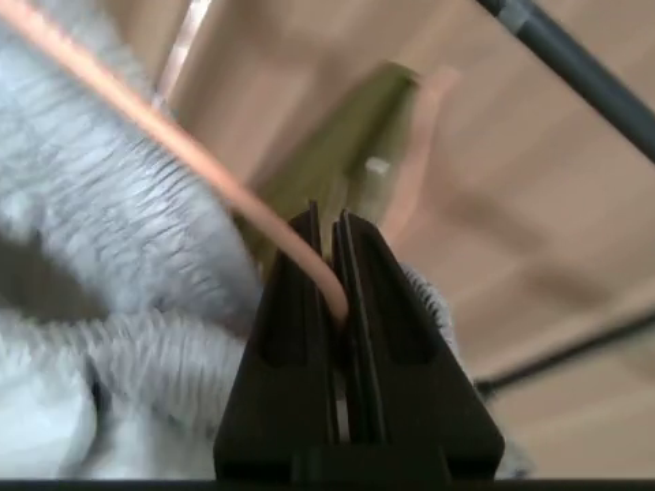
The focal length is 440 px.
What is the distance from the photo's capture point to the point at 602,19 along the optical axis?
49.1 centimetres

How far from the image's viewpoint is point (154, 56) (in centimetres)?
65.8

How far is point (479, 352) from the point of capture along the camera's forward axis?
3.112 ft

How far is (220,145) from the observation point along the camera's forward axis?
0.75 meters

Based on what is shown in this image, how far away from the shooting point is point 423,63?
0.57m

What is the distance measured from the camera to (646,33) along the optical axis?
49.1 cm

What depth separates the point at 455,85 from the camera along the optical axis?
22.87 inches

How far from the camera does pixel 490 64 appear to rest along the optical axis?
55.5 cm

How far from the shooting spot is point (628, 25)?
48.9 cm
